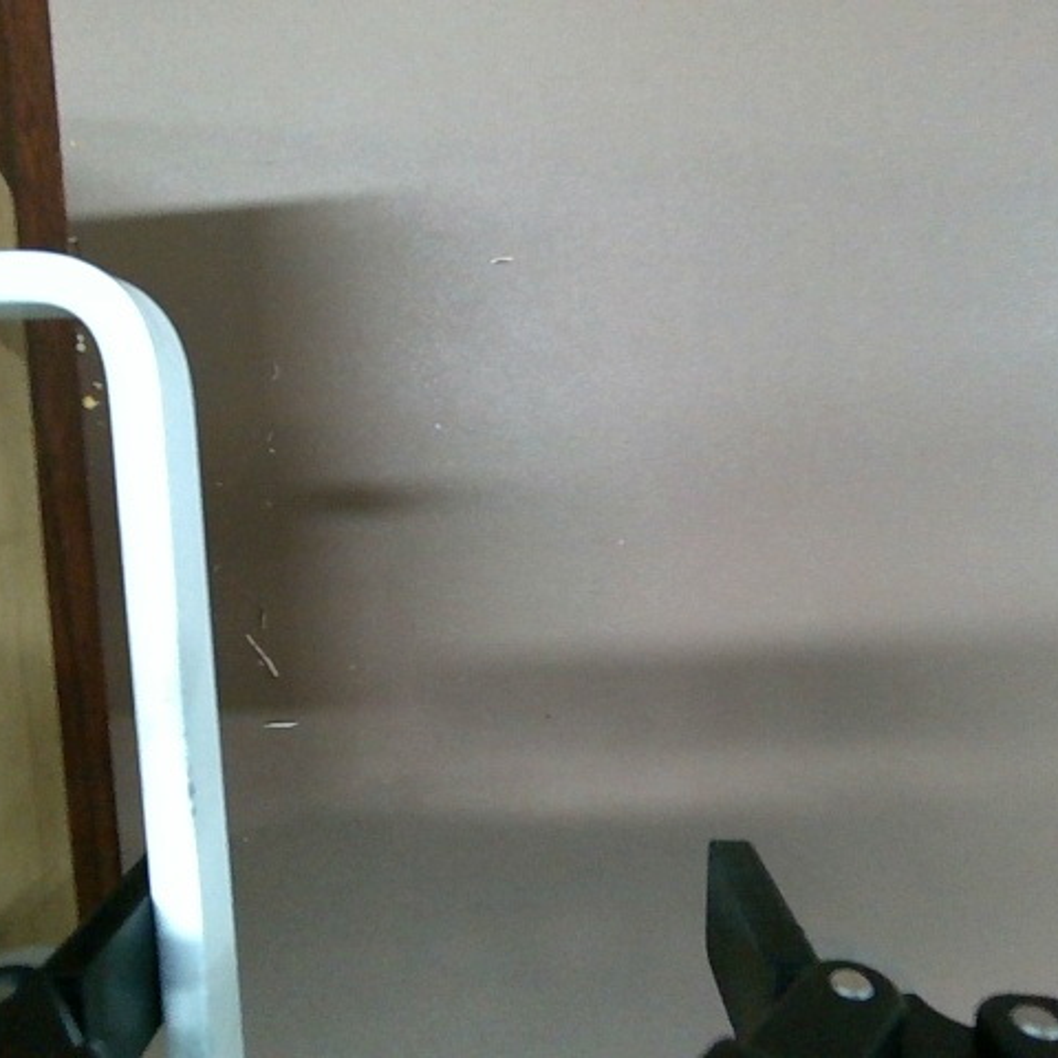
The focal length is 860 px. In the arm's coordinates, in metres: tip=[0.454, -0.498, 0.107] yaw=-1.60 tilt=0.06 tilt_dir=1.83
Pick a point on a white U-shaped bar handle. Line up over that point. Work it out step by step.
White U-shaped bar handle: pixel (12, 285)
Spot straight below the gripper: (501, 691)
Error right in the picture ~ -0.060 m
Error up in the picture ~ 0.104 m
Picture right, in the arm's axes = (cos(yaw), sin(yaw)) = (cos(-1.60), sin(-1.60)) = (-0.029, -1.000)
Picture up, in the arm's axes = (-sin(yaw), cos(yaw)) = (1.000, -0.029)
Move = error right * picture right + error up * picture up = -0.060 * (-0.029, -1.000) + 0.104 * (1.000, -0.029) = (0.106, 0.057) m
Target = tip + move = (0.454, -0.498) + (0.106, 0.057) = (0.560, -0.441) m
Distance to move = sqrt(0.106**2 + 0.057**2) = 0.120 m
Lined up before moving (within 0.02 m)? 0.120 >= 0.02, so no
